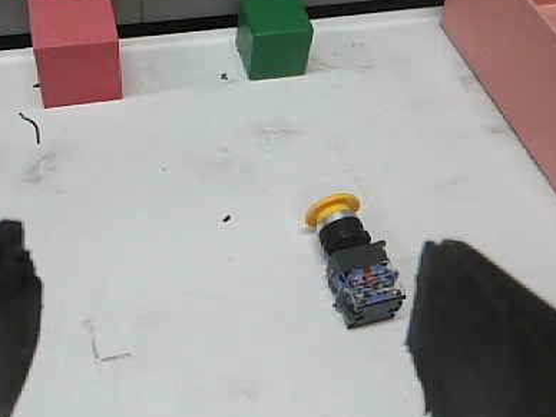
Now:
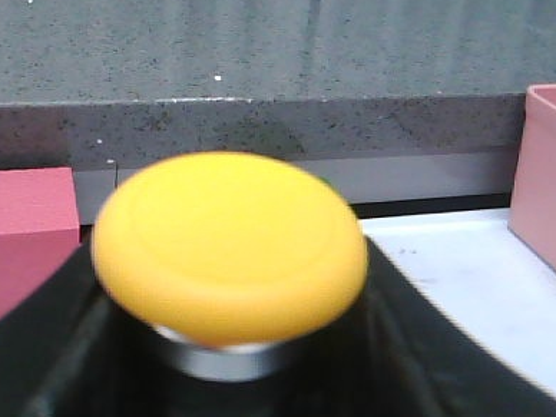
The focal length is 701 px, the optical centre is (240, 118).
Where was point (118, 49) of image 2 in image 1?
out of view
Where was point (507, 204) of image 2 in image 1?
[442, 4]
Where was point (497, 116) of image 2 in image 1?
out of view
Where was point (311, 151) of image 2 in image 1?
out of view
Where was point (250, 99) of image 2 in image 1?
out of view
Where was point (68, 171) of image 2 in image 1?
out of view
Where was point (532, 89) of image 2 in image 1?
out of view
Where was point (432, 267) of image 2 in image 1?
[372, 56]
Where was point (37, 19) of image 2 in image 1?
out of view
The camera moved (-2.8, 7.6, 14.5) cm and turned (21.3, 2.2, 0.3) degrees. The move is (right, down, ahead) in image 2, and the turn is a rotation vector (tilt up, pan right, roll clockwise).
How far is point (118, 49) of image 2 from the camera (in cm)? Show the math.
Same point in image 1: out of view, so can't triangulate
Estimated depth ~ 46.3 cm
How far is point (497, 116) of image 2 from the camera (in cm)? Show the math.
Same point in image 1: out of view, so can't triangulate
Estimated depth ~ 46.6 cm
